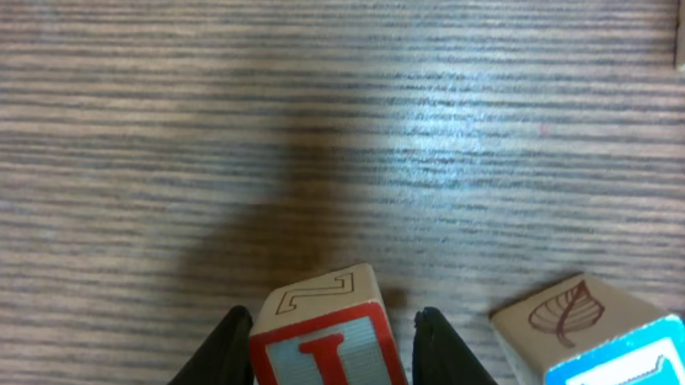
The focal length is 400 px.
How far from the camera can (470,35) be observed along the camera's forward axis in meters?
0.106

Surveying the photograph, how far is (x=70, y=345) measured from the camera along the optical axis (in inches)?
4.51

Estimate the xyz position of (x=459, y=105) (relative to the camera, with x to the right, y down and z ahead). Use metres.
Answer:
(0.031, -0.023, 0.108)

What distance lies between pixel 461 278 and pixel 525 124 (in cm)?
4.5

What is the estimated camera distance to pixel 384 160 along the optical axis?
4.30 inches

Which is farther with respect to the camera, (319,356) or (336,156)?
(336,156)

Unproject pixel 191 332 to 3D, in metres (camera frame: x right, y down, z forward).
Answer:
(-0.044, 0.040, 0.113)

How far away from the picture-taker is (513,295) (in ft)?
0.363

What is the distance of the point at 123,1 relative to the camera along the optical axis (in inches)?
4.22

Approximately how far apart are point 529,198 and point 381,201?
4.0 centimetres

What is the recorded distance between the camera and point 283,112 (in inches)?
4.28

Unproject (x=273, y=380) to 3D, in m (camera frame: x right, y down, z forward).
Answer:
(-0.014, 0.038, 0.081)

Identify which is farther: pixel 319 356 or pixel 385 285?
pixel 385 285

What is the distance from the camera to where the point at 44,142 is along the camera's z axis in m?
0.110

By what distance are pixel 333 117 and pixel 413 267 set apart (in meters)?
0.047

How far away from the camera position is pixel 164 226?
112 millimetres

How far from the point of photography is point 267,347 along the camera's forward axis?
3.19 inches

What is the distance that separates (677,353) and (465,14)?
8.9 centimetres

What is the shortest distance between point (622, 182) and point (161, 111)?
5.01 inches

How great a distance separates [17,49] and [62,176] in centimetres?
3.7

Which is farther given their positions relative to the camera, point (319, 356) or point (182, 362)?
point (182, 362)
